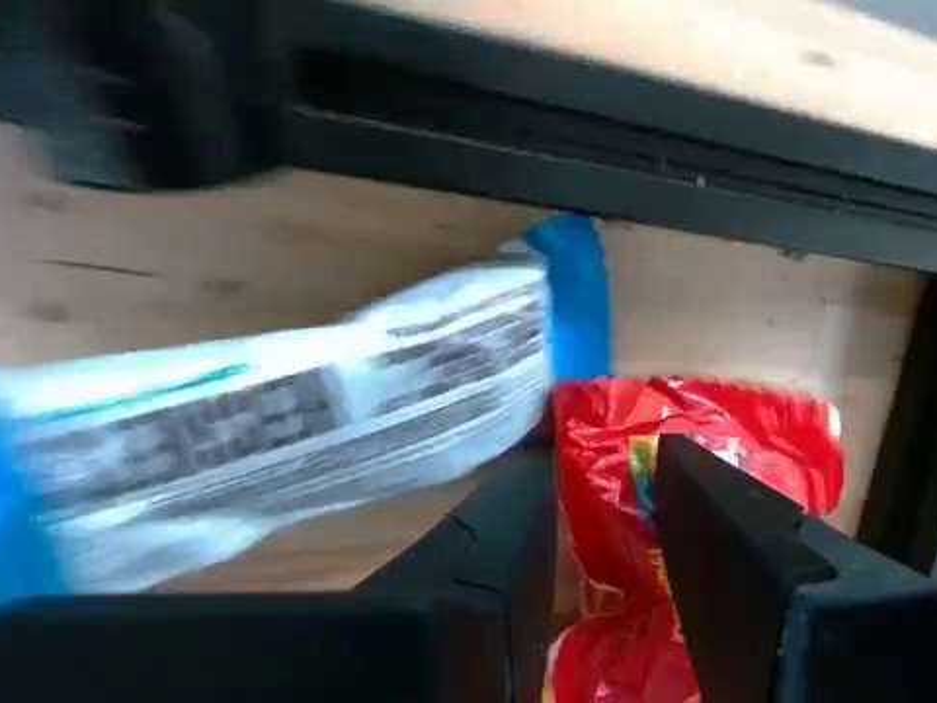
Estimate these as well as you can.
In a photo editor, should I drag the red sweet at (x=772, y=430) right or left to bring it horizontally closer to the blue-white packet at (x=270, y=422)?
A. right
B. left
B
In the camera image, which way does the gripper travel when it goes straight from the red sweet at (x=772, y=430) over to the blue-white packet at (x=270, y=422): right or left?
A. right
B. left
B
